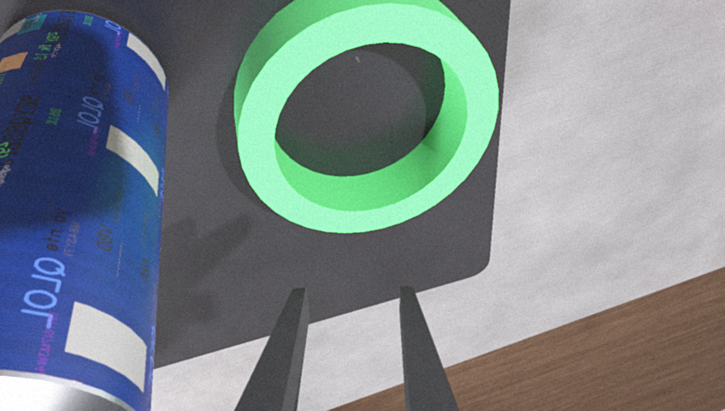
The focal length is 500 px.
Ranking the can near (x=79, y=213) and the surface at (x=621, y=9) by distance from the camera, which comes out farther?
The surface at (x=621, y=9).
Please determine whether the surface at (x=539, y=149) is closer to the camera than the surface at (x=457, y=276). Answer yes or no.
Yes.
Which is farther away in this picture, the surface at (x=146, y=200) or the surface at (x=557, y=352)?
The surface at (x=557, y=352).
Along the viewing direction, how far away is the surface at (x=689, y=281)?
232.8 cm.
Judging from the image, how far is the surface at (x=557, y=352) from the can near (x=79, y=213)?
269.9 cm.
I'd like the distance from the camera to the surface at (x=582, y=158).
26.6 cm.
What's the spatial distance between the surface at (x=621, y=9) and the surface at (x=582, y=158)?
8.0 cm.
